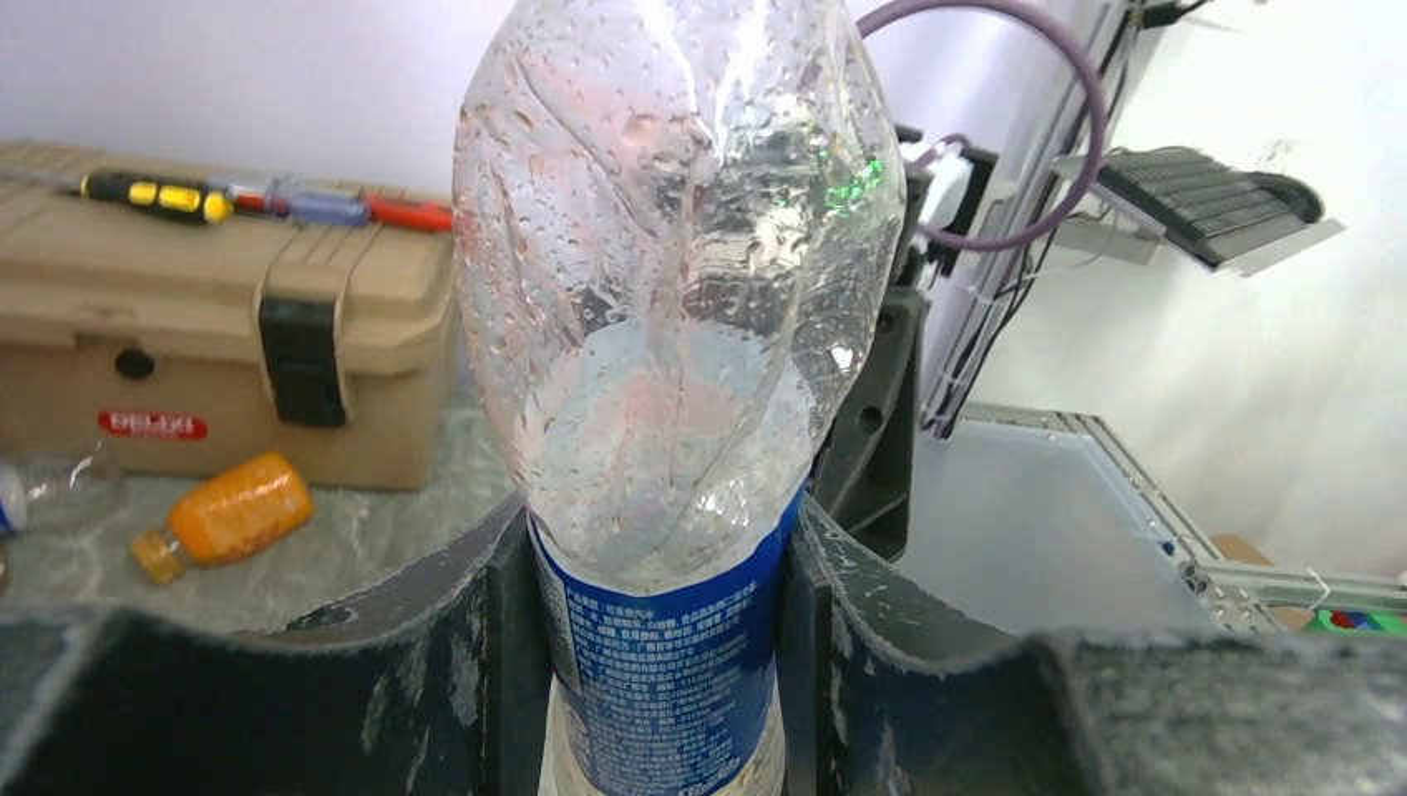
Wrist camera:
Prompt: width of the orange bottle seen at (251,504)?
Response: about 6 cm

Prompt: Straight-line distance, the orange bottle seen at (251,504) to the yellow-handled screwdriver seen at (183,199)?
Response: about 24 cm

